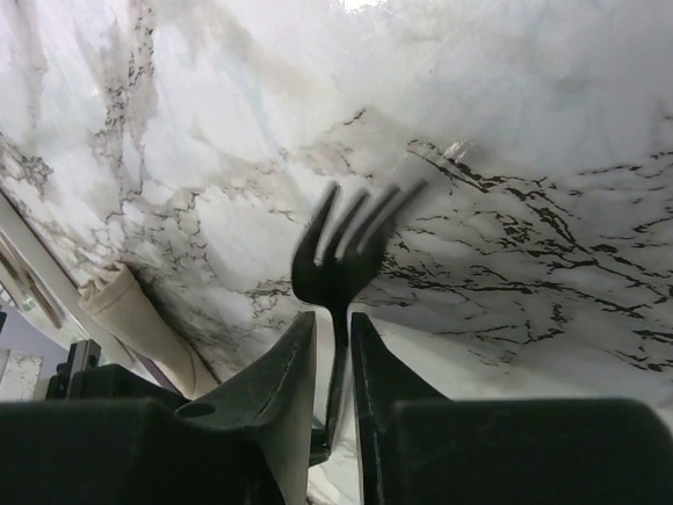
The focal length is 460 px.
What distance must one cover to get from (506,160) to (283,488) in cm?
7.4

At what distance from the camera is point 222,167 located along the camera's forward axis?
159 millimetres

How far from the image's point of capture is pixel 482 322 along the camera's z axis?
0.404ft

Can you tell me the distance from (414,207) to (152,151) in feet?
0.39

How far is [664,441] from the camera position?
3.2 centimetres

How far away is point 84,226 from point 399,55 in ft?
0.92

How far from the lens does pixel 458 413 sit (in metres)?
0.03

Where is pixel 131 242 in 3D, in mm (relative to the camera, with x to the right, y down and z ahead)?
(-117, -6, 264)

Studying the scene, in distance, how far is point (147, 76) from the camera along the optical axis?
0.16 meters

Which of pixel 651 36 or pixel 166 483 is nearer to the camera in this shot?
pixel 166 483

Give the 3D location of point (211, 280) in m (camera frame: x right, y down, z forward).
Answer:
(-0.061, 0.014, 0.224)

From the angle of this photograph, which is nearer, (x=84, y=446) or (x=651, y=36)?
(x=84, y=446)

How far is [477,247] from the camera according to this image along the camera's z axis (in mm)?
109

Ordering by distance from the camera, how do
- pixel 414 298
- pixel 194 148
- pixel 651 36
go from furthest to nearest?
pixel 194 148, pixel 414 298, pixel 651 36

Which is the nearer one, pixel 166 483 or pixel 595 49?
pixel 166 483

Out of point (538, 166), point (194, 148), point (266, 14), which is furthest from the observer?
point (194, 148)

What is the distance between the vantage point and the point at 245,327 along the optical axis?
233 millimetres

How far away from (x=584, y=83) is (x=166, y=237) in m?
0.20

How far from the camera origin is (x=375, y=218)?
126mm

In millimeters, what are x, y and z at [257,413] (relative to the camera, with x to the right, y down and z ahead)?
(-13, 26, 72)

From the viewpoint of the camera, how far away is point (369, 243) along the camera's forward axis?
13.3cm

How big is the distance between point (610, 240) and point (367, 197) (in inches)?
2.35

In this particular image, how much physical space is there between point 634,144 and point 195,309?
235mm
